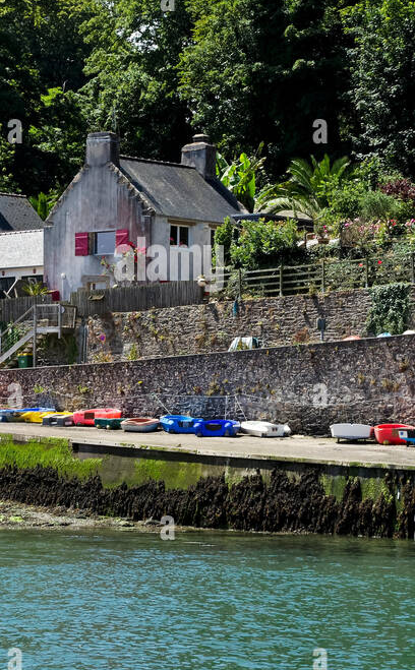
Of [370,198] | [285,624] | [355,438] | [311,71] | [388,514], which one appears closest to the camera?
[285,624]

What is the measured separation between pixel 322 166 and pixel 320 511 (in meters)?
24.8

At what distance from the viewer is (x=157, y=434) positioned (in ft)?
126

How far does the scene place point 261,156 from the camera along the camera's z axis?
63713 millimetres

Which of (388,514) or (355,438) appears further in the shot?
(355,438)

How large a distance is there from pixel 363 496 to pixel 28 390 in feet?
53.9

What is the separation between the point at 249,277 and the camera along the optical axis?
43405 mm

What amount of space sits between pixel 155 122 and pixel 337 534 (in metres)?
43.4

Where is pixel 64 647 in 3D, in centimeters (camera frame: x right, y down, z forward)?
(-214, 468, 2017)

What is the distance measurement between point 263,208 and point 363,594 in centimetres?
3108

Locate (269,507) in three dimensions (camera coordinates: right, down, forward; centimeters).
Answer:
(147, 412, 3222)

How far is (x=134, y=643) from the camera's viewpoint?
20.5 metres

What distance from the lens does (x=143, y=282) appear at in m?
50.3

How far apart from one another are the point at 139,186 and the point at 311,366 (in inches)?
655

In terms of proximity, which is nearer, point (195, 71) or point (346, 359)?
point (346, 359)

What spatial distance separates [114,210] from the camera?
5244cm

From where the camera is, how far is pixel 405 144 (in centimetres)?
5419

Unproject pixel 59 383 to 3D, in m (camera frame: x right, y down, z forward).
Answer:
(-4.78, 1.57, 43.32)

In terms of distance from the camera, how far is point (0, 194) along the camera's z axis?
66127mm

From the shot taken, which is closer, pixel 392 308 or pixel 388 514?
pixel 388 514

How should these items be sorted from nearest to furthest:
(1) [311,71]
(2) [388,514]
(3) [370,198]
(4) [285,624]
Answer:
(4) [285,624] → (2) [388,514] → (3) [370,198] → (1) [311,71]

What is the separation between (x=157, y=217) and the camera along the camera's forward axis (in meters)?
51.4

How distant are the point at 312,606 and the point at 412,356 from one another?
552 inches
